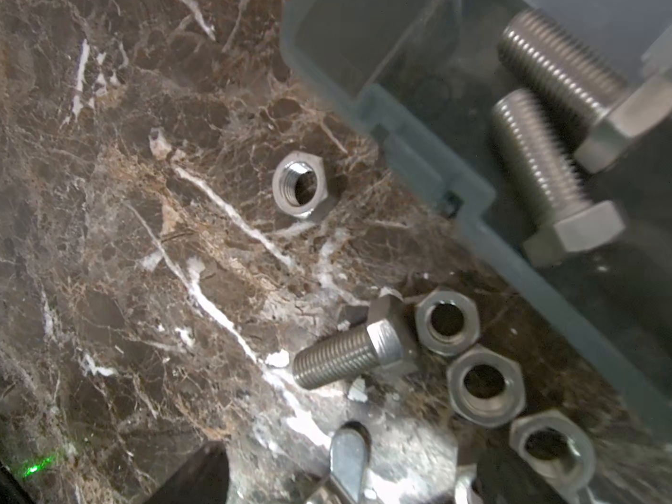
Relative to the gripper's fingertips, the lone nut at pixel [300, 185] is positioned 2.2cm left, 5.7cm up and 8.0cm forward.
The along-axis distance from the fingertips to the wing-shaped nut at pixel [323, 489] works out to 1.5cm.
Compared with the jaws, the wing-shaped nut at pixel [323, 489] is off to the left.
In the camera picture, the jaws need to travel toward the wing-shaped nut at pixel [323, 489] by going down.
